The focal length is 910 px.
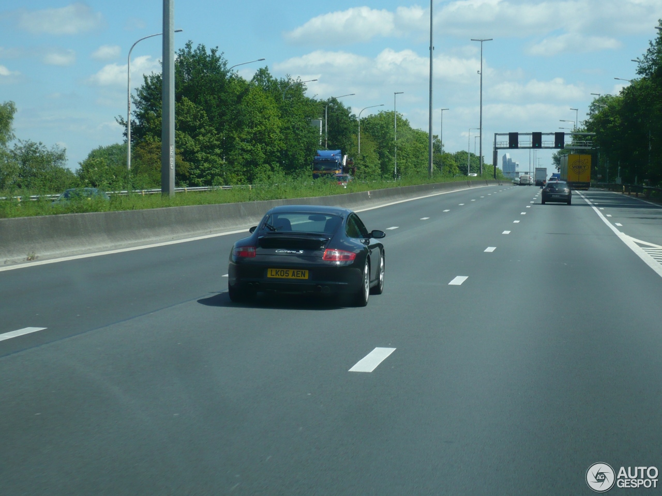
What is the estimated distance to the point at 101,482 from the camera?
176 inches

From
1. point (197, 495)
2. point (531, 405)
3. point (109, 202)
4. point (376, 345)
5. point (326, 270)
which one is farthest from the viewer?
point (109, 202)

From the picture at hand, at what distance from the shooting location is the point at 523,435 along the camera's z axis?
542 cm

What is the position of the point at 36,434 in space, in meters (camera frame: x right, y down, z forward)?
(-1.72, 1.09, 5.30)

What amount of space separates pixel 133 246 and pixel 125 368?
1321cm

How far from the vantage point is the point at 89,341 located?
840 centimetres

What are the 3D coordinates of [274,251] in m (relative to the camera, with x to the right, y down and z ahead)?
(-0.67, 0.05, 10.77)

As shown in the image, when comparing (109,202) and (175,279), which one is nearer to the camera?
(175,279)

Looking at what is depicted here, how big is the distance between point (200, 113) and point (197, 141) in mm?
2505

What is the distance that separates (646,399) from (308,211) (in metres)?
5.87

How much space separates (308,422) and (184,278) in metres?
8.79

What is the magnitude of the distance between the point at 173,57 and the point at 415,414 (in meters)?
19.4

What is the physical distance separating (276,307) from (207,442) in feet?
19.5

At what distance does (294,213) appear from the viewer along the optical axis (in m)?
11.4

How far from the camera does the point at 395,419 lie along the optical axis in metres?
5.73

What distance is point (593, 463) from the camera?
4863mm

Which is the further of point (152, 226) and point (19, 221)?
point (152, 226)

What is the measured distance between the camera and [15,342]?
8250 millimetres

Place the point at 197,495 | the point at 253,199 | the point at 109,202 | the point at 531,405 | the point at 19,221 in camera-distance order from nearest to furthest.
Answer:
the point at 197,495, the point at 531,405, the point at 19,221, the point at 109,202, the point at 253,199

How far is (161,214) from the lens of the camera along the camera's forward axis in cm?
2227

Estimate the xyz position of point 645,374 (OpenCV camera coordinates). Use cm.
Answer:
(251, 101, 725)

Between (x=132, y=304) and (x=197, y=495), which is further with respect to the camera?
(x=132, y=304)

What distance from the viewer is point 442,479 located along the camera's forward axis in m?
4.59
